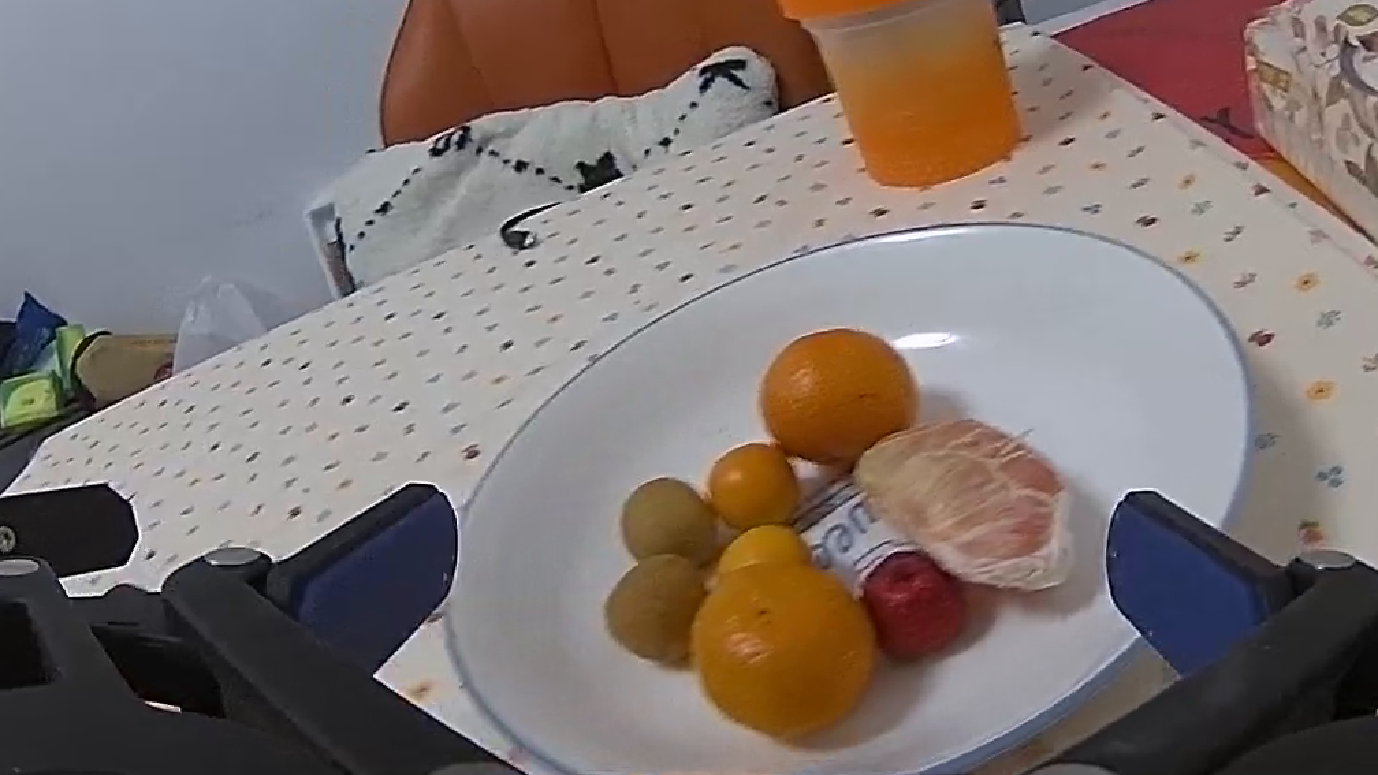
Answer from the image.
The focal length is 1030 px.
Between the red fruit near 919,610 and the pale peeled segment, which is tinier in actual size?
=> red fruit
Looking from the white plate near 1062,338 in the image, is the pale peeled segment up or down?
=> down
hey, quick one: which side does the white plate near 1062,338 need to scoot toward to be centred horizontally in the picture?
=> left
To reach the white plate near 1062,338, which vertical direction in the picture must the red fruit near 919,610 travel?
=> up
